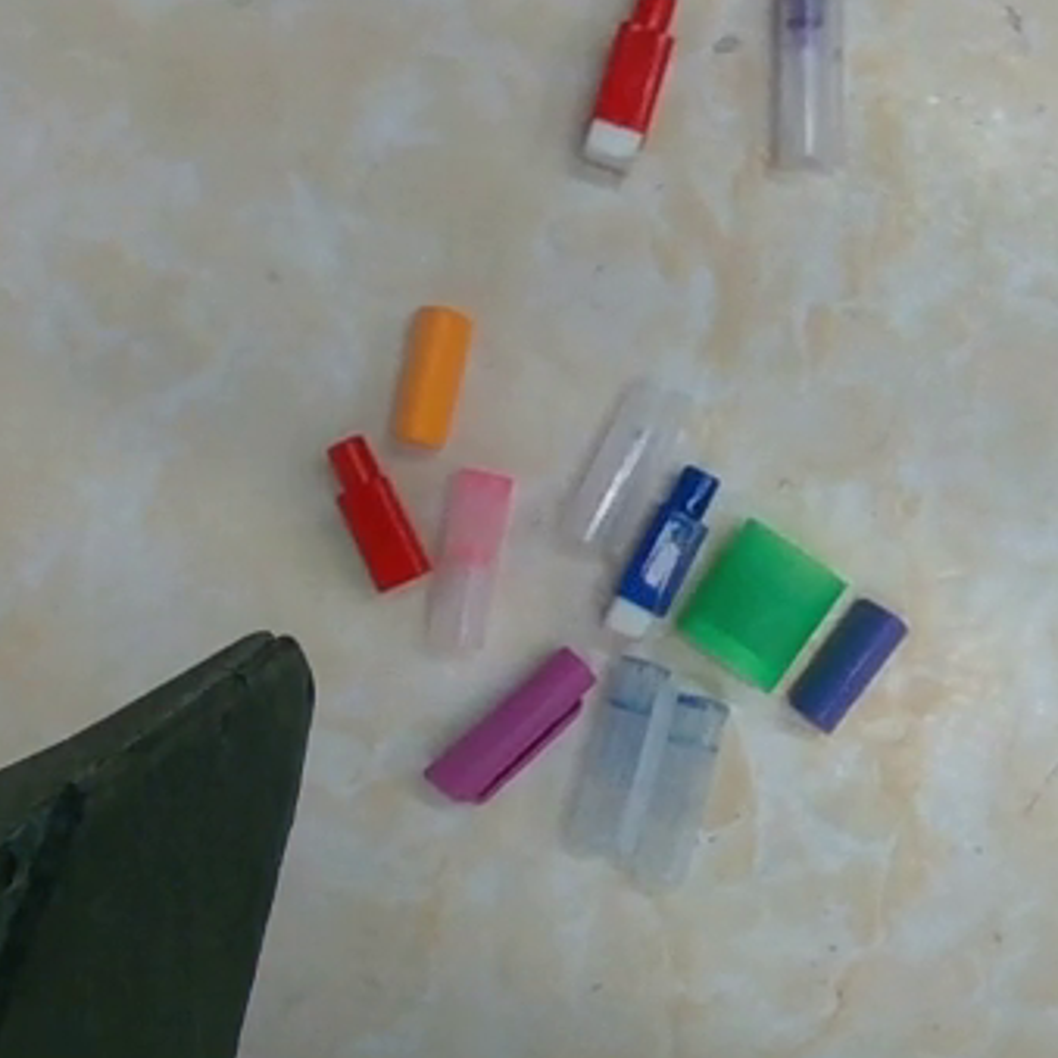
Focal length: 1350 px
**Work out how far the orange pen cap at (435,347) is from the camera's viewpoint. Report lengths in cm. Leave out the unit.**
29.5

**Teleop here, how wide is the green cap at (756,607) so I can set the jaws, in cm? Leave out the unit.**
2.7

**Work out how far the green cap at (756,607) is from the camera's viewpoint. Report lengths in cm. Leave out the unit.**
29.4

**please estimate depth for the blue cap at (869,631)
Report lengths in cm. Leave out the unit.**
30.0

